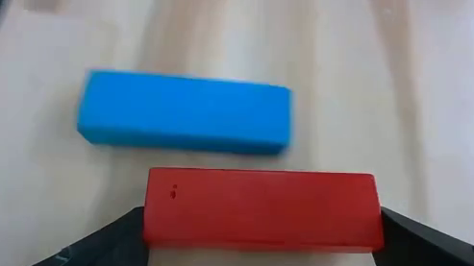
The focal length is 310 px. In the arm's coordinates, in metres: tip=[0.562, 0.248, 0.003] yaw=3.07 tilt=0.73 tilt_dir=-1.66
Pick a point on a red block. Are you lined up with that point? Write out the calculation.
Red block: pixel (262, 208)
Where the gripper would land if it went straight down: (267, 223)
Error right in the picture ≈ -0.003 m
Error up in the picture ≈ 0.001 m
Picture right, in the arm's axes = (cos(yaw), sin(yaw)) = (cos(3.07), sin(3.07)) = (-0.997, 0.072)
Picture up, in the arm's axes = (-sin(yaw), cos(yaw)) = (-0.072, -0.997)
Move = error right × picture right + error up × picture up = -0.003 × (-0.997, 0.072) + 0.001 × (-0.072, -0.997) = (0.003, -0.001) m
Goal = tip + move = (0.562, 0.248) + (0.003, -0.001) = (0.565, 0.247) m
Length of the move = √(0.003² + (-0.001)²) = 0.003 m
Lined up (within 0.02 m)? 0.003 < 0.02, so yes
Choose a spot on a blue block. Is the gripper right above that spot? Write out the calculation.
Blue block: pixel (186, 111)
Where the gripper would land if it went straight down: (267, 223)
Error right in the picture ≈ -0.029 m
Error up in the picture ≈ 0.037 m
Picture right, in the arm's axes = (cos(yaw), sin(yaw)) = (cos(3.07), sin(3.07)) = (-0.997, 0.072)
Picture up, in the arm's axes = (-sin(yaw), cos(yaw)) = (-0.072, -0.997)
Move = error right × picture right + error up × picture up = -0.029 × (-0.997, 0.072) + 0.037 × (-0.072, -0.997) = (0.026, -0.039) m
Goal = tip + move = (0.562, 0.248) + (0.026, -0.039) = (0.588, 0.209) m
Length of the move = √(0.026² + (-0.039)²) = 0.047 m
Lined up (within 0.02 m)? 0.047 ≥ 0.02, so no
